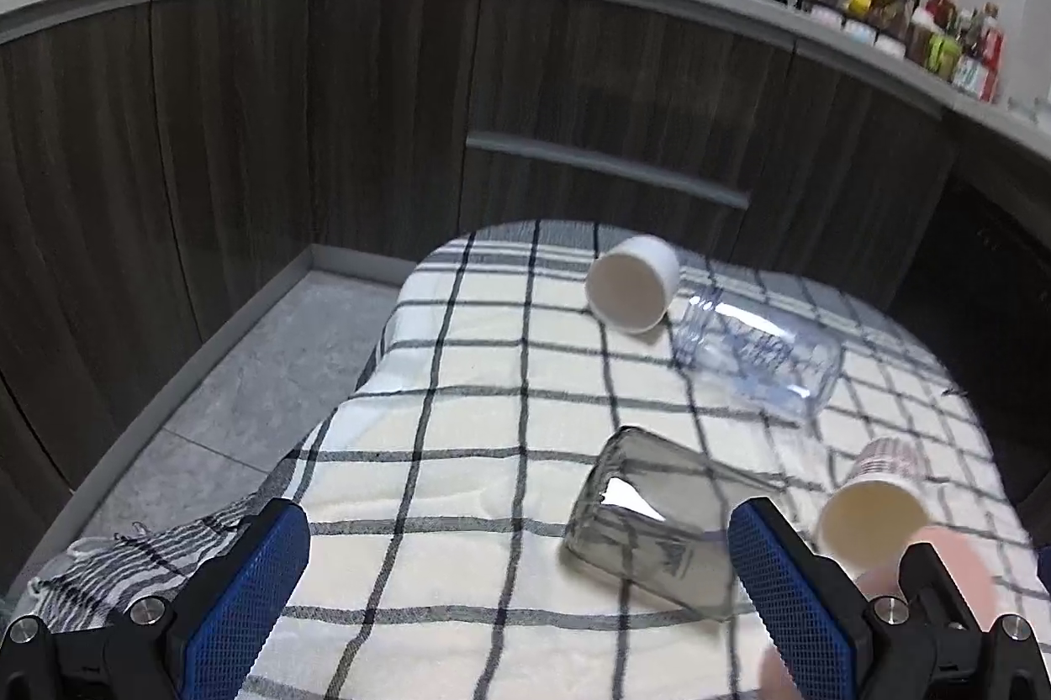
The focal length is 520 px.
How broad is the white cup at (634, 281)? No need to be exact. ~68 millimetres
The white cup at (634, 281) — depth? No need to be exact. ~389 millimetres
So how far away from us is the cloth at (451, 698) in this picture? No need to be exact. ~184 millimetres
